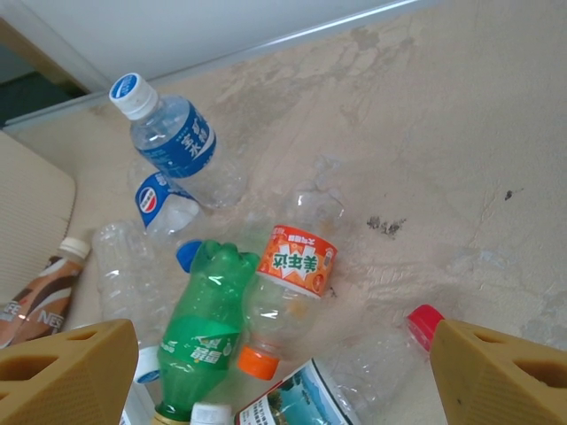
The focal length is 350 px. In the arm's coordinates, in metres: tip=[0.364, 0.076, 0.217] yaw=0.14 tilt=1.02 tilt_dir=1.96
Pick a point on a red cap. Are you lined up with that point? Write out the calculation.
Red cap: at (425, 321)
Going straight down, the gripper lands at: (387, 377)
Offset right in the image: about 0.034 m
Offset up in the image: about 0.032 m
Image right, in the arm's axes = (cos(yaw), sin(yaw)) = (cos(0.14), sin(0.14)) = (0.990, 0.140)
Image up, in the arm's axes = (-sin(yaw), cos(yaw)) = (-0.140, 0.990)
Move = offset right * image right + offset up * image up = 0.034 * (0.990, 0.140) + 0.032 * (-0.140, 0.990) = (0.029, 0.036) m
Target = tip + move = (0.364, 0.076) + (0.029, 0.036) = (0.393, 0.112) m
Distance to move = sqrt(0.029^2 + 0.036^2) = 0.046 m
Lined up (within 0.02 m)? 0.046 >= 0.02, so no
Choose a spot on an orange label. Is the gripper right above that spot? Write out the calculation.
Orange label: at (292, 266)
Going straight down, the gripper lands at: (387, 377)
Offset right in the image: about -0.052 m
Offset up in the image: about 0.074 m
Image right, in the arm's axes = (cos(yaw), sin(yaw)) = (cos(0.14), sin(0.14)) = (0.990, 0.140)
Image up, in the arm's axes = (-sin(yaw), cos(yaw)) = (-0.140, 0.990)
Move = offset right * image right + offset up * image up = -0.052 * (0.990, 0.140) + 0.074 * (-0.140, 0.990) = (-0.062, 0.066) m
Target = tip + move = (0.364, 0.076) + (-0.062, 0.066) = (0.302, 0.142) m
Distance to move = sqrt((-0.062)^2 + 0.066^2) = 0.091 m
Lined up (within 0.02 m)? 0.091 >= 0.02, so no
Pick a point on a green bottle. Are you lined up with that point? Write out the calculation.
Green bottle: at (208, 328)
Going straight down, the gripper lands at: (387, 377)
Offset right in the image: about -0.127 m
Offset up in the image: about 0.035 m
Image right, in the arm's axes = (cos(yaw), sin(yaw)) = (cos(0.14), sin(0.14)) = (0.990, 0.140)
Image up, in the arm's axes = (-sin(yaw), cos(yaw)) = (-0.140, 0.990)
Move = offset right * image right + offset up * image up = -0.127 * (0.990, 0.140) + 0.035 * (-0.140, 0.990) = (-0.131, 0.017) m
Target = tip + move = (0.364, 0.076) + (-0.131, 0.017) = (0.233, 0.093) m
Distance to move = sqrt((-0.131)^2 + 0.017^2) = 0.132 m
Lined up (within 0.02 m)? 0.132 >= 0.02, so no
